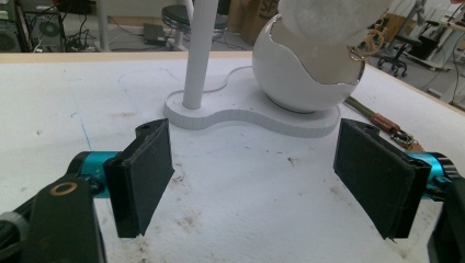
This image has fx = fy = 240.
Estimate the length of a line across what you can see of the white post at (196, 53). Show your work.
True size: about 1.9 cm
Edges: (189, 52), (208, 55)
Apparent size = sqrt((208 - 189)^2 + (55 - 52)^2) = 19 px
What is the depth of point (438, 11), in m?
3.41
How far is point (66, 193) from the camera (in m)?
0.06
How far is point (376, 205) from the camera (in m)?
0.08
